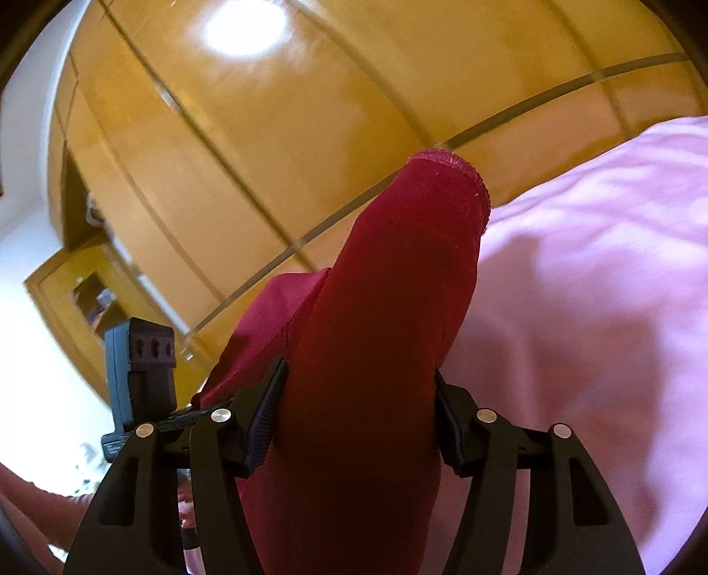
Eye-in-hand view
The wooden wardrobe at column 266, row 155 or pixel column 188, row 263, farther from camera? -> Pixel column 188, row 263 lies farther out.
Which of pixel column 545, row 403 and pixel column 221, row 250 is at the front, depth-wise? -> Pixel column 545, row 403 is closer to the camera.
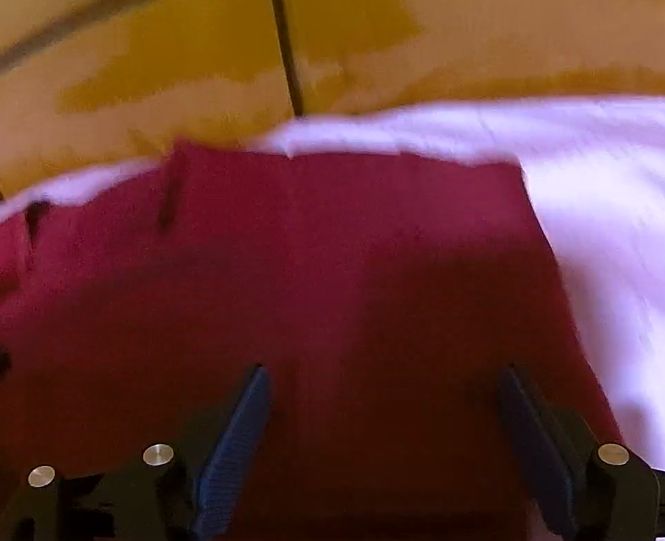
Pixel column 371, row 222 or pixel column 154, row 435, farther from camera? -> Pixel column 371, row 222 lies farther out.
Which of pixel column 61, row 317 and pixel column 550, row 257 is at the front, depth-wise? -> Pixel column 550, row 257 is closer to the camera.
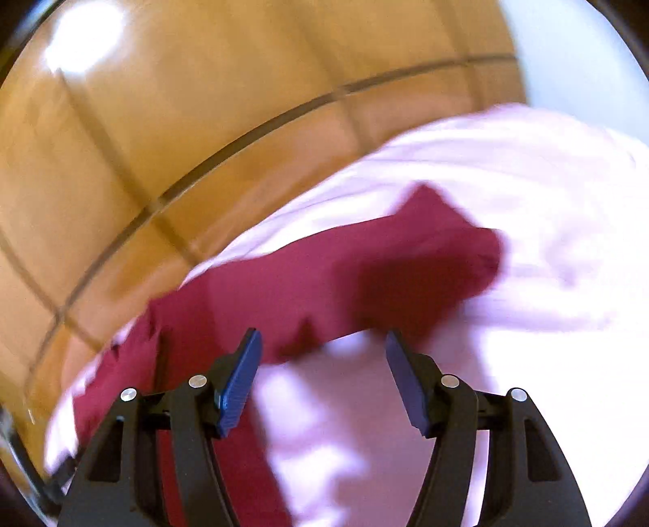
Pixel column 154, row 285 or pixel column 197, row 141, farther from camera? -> Pixel column 154, row 285 lies farther out.
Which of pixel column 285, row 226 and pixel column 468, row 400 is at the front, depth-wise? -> Pixel column 468, row 400 is closer to the camera.
